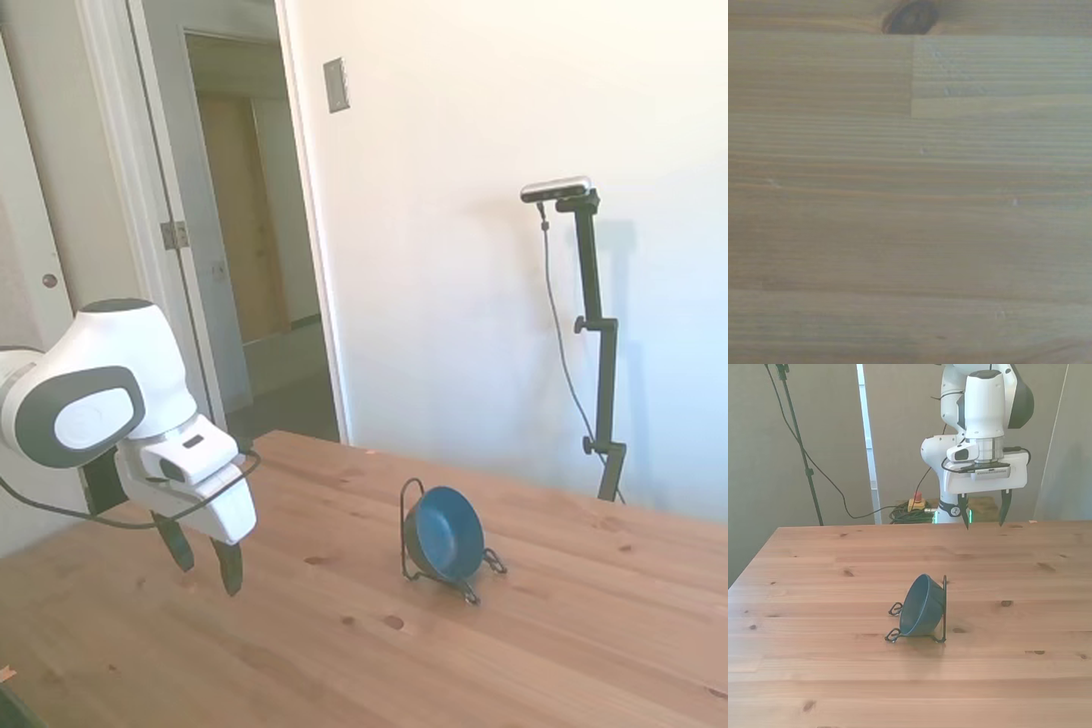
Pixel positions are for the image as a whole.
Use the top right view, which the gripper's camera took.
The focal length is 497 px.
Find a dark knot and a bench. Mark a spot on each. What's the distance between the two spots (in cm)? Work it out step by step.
Dark knot: pixel (912, 16), depth ≈ 27.0 cm
Bench: pixel (892, 211), depth ≈ 25.0 cm
Difference in the image plane ≈ 10.5 cm
Depth difference = 27.0 - 25.0 = 2.0 cm
Distance = √(difference in the image plane² + depth difference²) = √(10.5² + 2.0²) = 10.7 cm
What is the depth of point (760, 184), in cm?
25.6
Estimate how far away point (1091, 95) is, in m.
0.257
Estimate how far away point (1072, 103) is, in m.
0.256
